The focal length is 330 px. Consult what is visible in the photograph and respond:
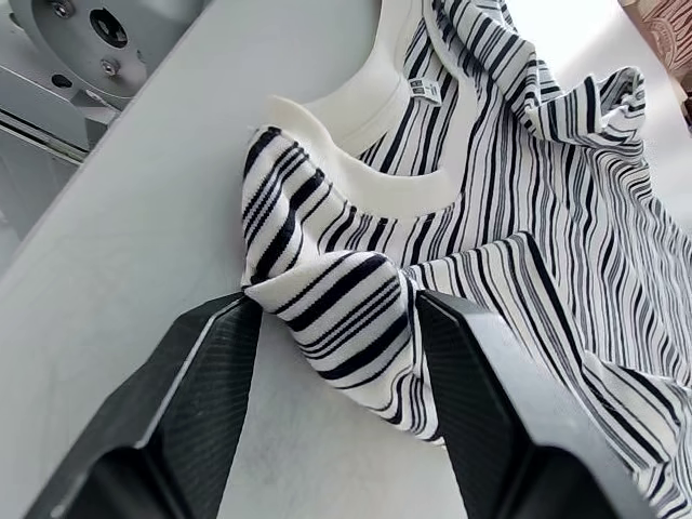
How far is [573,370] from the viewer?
5.99 inches

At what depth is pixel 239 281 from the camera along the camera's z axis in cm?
9.6

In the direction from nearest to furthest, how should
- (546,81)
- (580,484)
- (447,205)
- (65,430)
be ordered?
(580,484) < (65,430) < (447,205) < (546,81)

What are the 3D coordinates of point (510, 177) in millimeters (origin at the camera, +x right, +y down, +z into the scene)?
(94, -57, 188)

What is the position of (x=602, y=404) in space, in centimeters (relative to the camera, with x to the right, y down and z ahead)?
(12.1, 6.0, 15.4)

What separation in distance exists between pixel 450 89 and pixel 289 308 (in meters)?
0.165

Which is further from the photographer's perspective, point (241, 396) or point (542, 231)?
point (542, 231)

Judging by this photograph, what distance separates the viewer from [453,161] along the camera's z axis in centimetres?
16.7

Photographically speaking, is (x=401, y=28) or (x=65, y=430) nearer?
(x=65, y=430)

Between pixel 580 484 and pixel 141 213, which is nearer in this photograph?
pixel 580 484

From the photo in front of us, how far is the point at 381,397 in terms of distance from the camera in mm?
102

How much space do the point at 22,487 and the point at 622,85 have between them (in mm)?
370

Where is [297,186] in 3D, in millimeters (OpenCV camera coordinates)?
(-15, -28, 103)

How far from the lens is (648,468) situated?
148 mm

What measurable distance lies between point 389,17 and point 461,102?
0.194 feet

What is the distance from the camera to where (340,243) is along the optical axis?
0.113 metres

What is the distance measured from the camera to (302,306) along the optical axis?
91mm

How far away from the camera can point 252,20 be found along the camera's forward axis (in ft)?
0.448

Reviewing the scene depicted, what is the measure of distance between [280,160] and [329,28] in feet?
0.325

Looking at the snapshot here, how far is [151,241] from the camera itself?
3.76 inches

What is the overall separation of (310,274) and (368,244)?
40mm

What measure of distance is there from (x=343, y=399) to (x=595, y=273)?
0.190 meters

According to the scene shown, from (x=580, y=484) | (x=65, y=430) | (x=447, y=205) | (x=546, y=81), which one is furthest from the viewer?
(x=546, y=81)
